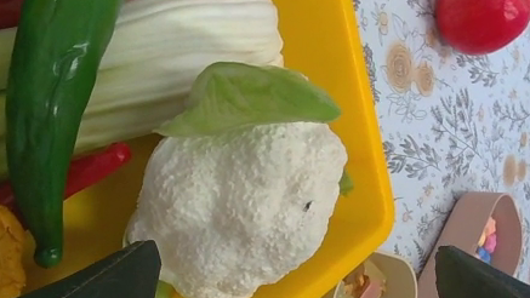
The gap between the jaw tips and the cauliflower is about 4.3cm.
